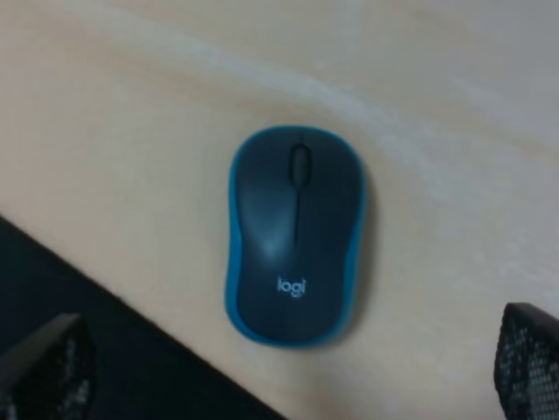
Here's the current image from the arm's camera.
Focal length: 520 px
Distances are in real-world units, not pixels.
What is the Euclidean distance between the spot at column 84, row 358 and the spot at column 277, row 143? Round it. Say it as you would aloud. Five inches.
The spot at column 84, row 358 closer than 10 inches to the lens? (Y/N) Y.
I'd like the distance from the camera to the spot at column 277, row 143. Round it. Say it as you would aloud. Nine inches.
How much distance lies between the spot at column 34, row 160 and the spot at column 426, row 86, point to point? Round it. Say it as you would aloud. Seven inches.
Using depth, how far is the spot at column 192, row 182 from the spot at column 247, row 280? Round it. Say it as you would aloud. Two inches.
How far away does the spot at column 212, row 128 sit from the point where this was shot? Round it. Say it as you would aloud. Nine inches.
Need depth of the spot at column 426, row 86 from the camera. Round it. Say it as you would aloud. Ten inches.
